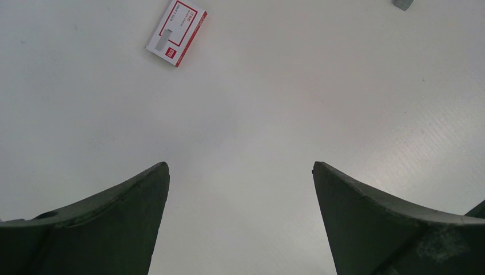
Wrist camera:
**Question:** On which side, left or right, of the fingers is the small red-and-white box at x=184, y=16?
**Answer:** left

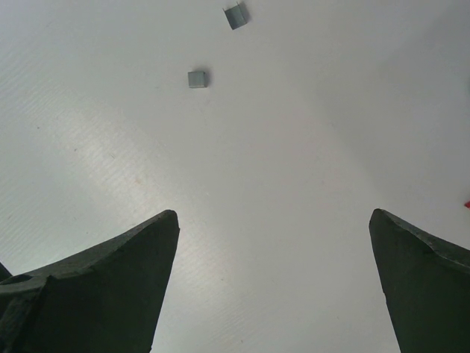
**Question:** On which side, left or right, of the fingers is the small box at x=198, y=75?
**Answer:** left

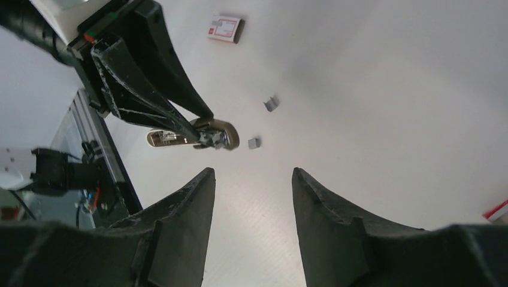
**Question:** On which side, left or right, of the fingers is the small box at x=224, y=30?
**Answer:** left

